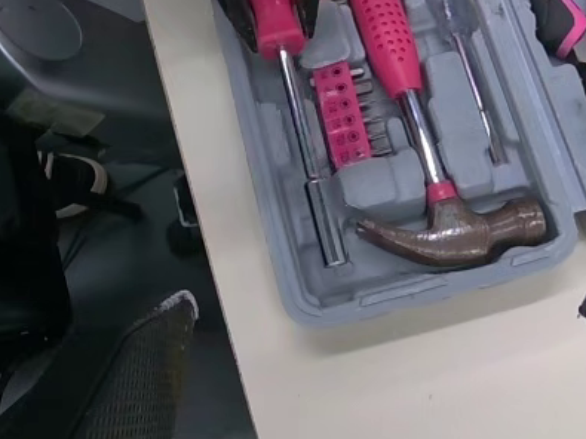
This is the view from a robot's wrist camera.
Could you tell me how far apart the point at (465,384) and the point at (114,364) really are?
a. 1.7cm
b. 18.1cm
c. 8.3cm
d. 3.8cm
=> b
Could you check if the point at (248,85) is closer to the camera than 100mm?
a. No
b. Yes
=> a
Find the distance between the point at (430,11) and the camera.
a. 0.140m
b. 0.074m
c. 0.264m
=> c
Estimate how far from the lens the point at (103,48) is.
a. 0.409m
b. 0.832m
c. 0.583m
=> a
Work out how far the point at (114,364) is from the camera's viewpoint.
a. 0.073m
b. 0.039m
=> a
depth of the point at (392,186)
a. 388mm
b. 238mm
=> b
